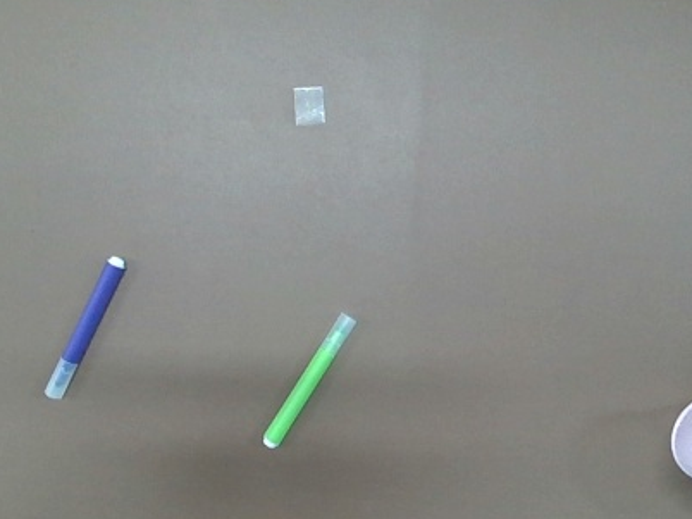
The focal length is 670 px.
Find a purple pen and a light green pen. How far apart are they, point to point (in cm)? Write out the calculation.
Purple pen: at (111, 278), depth ≈ 55.7 cm
Light green pen: at (302, 392), depth ≈ 57.1 cm
Difference across the image ≈ 18.6 cm
Depth difference = 57.1 − 55.7 = 1.4 cm
Total distance = √(difference across the image² + depth difference²) = √(18.6² + 1.4²) = 18.7 cm
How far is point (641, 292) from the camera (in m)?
0.573
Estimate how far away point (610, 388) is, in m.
0.585
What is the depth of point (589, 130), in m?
0.554
